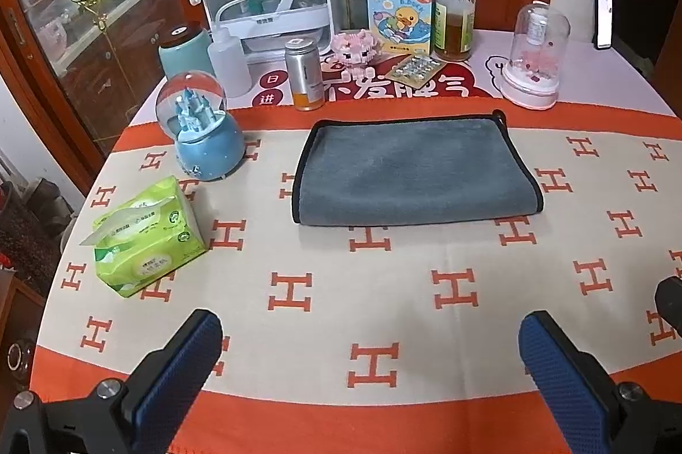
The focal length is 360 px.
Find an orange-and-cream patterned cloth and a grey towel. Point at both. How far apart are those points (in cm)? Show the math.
Orange-and-cream patterned cloth: pixel (404, 296), depth ≈ 35.8 cm
Grey towel: pixel (415, 171), depth ≈ 44.1 cm
Difference in the image plane ≈ 13.9 cm
Depth difference = 44.1 − 35.8 = 8.3 cm
Straight-line distance = √(difference in the image plane² + depth difference²) = √(13.9² + 8.3²) = 16.2 cm
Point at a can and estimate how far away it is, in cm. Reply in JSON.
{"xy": [304, 82], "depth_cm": 51.1}
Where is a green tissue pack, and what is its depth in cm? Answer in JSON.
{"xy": [147, 238], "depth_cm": 34.4}
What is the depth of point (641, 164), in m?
0.45
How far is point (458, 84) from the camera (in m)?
0.58
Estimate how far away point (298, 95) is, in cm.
53.2
